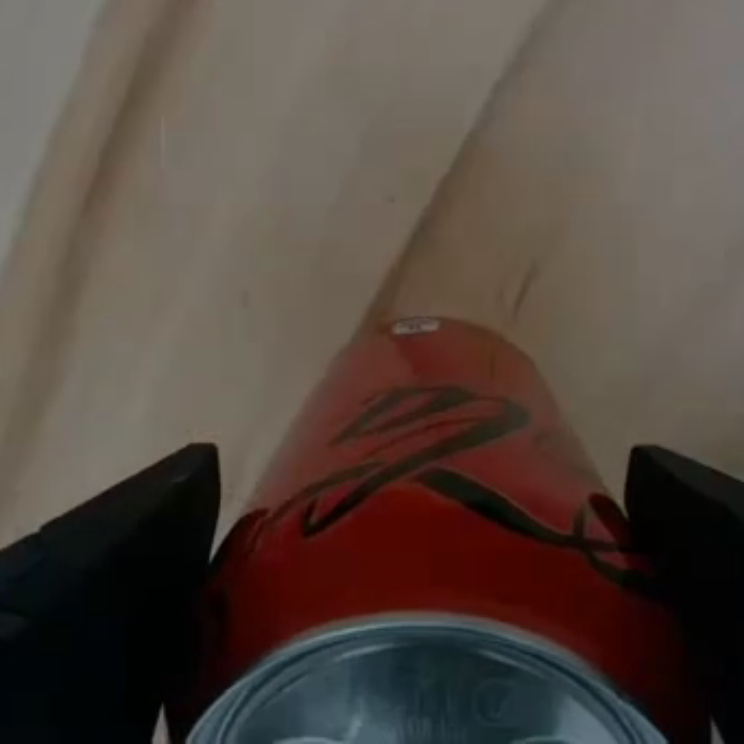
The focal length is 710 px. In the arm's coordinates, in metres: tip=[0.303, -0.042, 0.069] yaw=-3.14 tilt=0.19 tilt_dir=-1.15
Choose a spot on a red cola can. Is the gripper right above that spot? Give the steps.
Red cola can: at (430, 531)
Spot straight below the gripper: (429, 481)
Error right in the picture ≈ 0.000 m
Error up in the picture ≈ 0.007 m, after correcting for the viewing angle (in raw pixels, the point is below the landing spot)
Picture right, in the arm's axes = (cos(yaw), sin(yaw)) = (cos(-3.14), sin(-3.14)) = (-1.000, -0.002)
Picture up, in the arm's axes = (-sin(yaw), cos(yaw)) = (0.002, -1.000)
Move = error right · picture right + error up · picture up = 0.000 · (-1.000, -0.002) + 0.007 · (0.002, -1.000) = (0.000, -0.007) m
New position = tip + move = (0.303, -0.042) + (0.000, -0.007) = (0.303, -0.049) m
Length of the move = √(0.000² + (-0.007)²) = 0.007 m
Lined up (within 0.02 m)? 0.007 < 0.02, so yes
